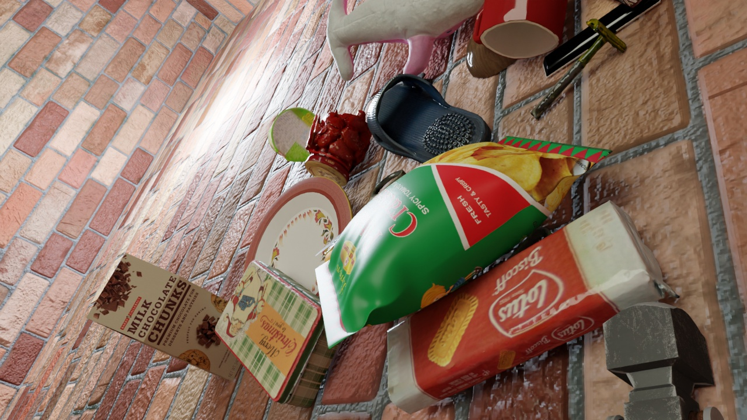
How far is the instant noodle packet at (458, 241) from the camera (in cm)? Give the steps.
Opposite edges: (327, 339), (609, 150)
Actual span across the view: about 30.7 cm
Span in the image = sqrt((609 - 327)^2 + (339 - 150)^2) = 339 px
Focal length: about 540 px
Distance from the camera = focal length * actual span / span in the image = 540 * 30.7 / 339 = 48.9 cm
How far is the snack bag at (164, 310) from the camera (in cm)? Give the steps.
Opposite edges: (95, 299), (240, 364)
Actual span across the view: about 22.2 cm
Span in the image = sqrt((240 - 95)^2 + (364 - 299)^2) = 159 px
Distance from the camera = focal length * actual span / span in the image = 540 * 22.2 / 159 = 75.4 cm
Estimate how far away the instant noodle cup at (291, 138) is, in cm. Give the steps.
Opposite edges: (292, 107), (292, 161)
Actual span across the view: about 10.2 cm
Span in the image = 161 - 107 = 54 px
Distance from the camera = focal length * actual span / span in the image = 540 * 10.2 / 54 = 102.0 cm
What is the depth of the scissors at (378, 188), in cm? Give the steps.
Opposite edges: (400, 169), (321, 257)
Actual span across the view: about 14.8 cm
Span in the image = sqrt((400 - 321)^2 + (257 - 169)^2) = 118 px
Distance from the camera = focal length * actual span / span in the image = 540 * 14.8 / 118 = 67.7 cm
